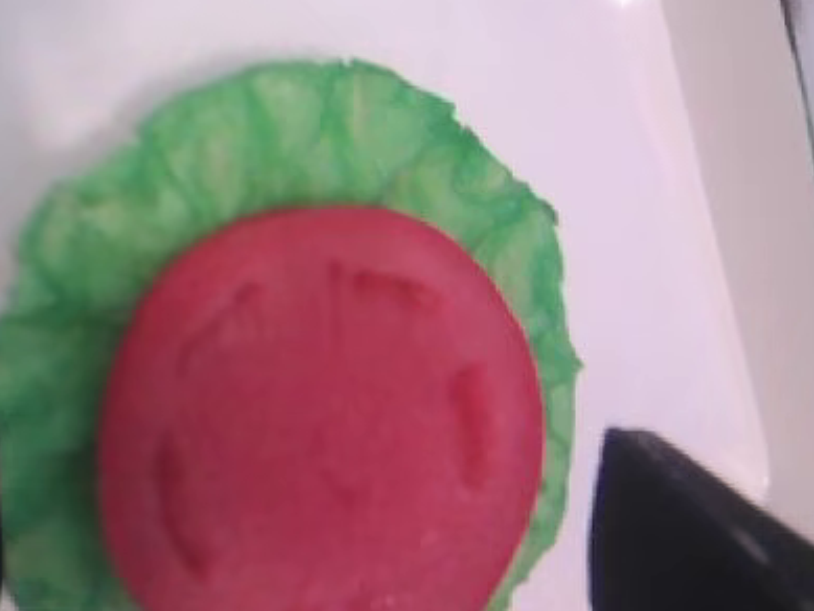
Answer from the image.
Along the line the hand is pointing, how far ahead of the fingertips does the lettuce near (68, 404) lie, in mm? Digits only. 35
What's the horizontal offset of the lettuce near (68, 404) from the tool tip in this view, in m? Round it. 0.03 to the left
